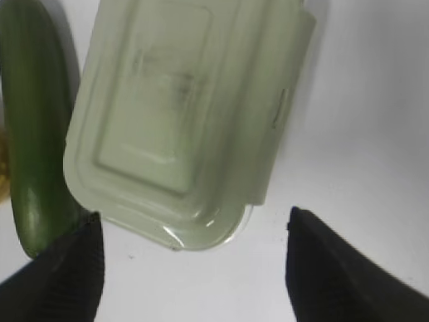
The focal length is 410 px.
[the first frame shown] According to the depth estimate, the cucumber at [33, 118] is 10 inches from the camera.
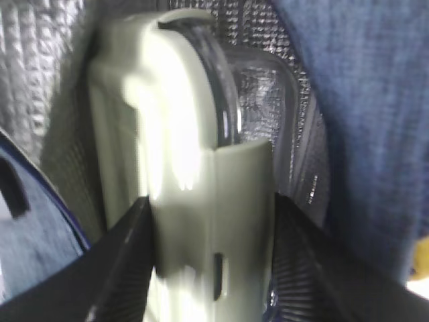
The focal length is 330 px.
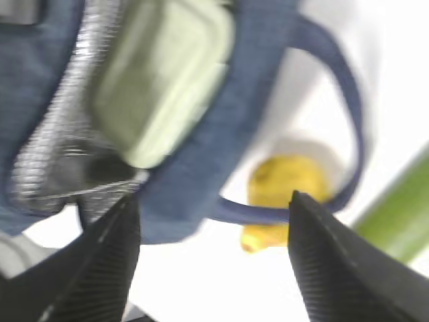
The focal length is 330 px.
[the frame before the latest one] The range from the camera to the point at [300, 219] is 4 inches.
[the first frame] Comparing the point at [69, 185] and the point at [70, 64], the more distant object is the point at [70, 64].
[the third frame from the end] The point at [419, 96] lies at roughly 8 inches from the camera.
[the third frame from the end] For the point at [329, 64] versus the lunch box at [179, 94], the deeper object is the point at [329, 64].
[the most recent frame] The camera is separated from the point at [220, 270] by 14 inches.
